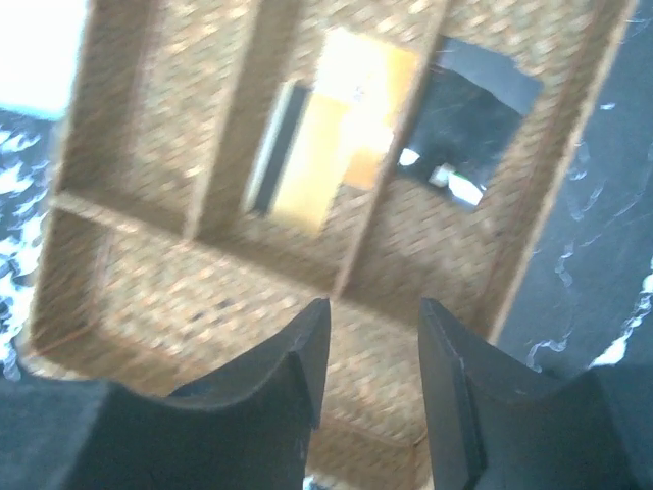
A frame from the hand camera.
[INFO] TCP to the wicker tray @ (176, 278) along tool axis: 0.10 m.
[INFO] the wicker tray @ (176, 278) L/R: Left.
